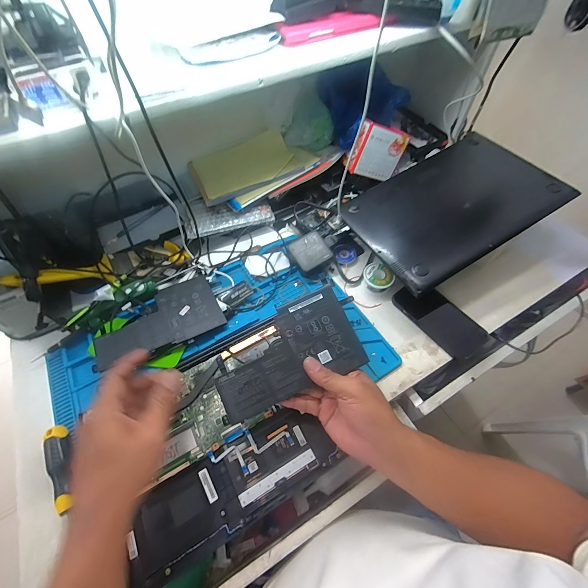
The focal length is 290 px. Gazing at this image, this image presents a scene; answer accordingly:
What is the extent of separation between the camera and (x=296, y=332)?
0.38 metres

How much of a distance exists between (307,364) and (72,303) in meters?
0.46

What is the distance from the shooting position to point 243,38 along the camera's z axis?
43.3 centimetres

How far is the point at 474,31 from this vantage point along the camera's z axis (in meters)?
0.35

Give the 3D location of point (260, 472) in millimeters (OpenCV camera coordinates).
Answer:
(-43, 228, 370)

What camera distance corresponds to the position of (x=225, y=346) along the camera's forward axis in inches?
18.06

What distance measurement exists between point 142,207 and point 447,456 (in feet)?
2.25

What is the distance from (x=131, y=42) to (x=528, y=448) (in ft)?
4.92

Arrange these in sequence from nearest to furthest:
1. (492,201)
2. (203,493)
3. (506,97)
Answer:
(203,493) < (492,201) < (506,97)

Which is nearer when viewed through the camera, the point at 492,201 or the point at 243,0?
the point at 243,0

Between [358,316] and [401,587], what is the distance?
0.33 meters

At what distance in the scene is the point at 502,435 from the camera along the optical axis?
3.416ft

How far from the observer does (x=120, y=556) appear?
25.2cm

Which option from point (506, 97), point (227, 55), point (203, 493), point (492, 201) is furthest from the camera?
point (506, 97)

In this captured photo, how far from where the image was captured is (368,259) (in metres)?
0.56

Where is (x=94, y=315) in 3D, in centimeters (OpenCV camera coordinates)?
(-33.2, 3.6, 48.2)

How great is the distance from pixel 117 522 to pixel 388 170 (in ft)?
2.20

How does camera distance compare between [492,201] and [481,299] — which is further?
[492,201]

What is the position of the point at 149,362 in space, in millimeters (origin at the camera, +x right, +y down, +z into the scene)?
(-220, 105, 442)

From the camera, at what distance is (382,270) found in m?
0.52

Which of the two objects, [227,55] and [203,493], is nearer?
[203,493]

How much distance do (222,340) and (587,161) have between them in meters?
1.39

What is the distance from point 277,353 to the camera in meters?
0.37
